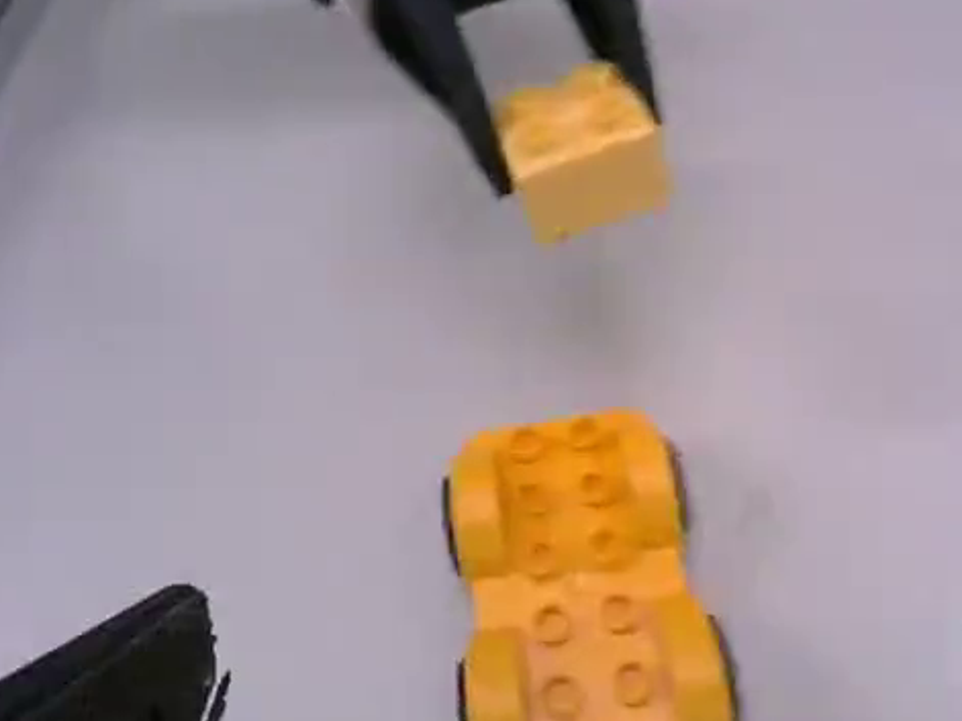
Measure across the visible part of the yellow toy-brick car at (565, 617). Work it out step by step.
Actual size ≈ 5.1 cm
Edge pixels: (474, 632), (694, 598)
Apparent size = √((694 − 474)² + (632 − 598)²) = 223 px
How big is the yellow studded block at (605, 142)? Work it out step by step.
Actual size ≈ 3.1 cm
Edge pixels: (512, 172), (656, 126)
Apparent size = √((656 − 512)² + (172 − 126)²) = 151 px
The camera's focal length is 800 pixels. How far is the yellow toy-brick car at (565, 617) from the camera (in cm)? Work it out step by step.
Depth = focal length × actual size / apparent size = 800 × 5.1 / 223 = 18.3 cm
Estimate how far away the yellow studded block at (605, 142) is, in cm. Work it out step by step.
Depth = focal length × actual size / apparent size = 800 × 3.1 / 151 = 16.4 cm
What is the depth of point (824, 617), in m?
0.20
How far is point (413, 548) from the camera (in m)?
0.22
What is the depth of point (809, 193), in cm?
29.6
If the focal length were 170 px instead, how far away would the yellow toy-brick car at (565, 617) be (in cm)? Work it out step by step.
Depth = focal length × actual size / apparent size = 170 × 5.1 / 223 = 3.9 cm
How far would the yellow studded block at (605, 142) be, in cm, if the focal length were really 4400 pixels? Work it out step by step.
Depth = focal length × actual size / apparent size = 4400 × 3.1 / 151 = 90.3 cm
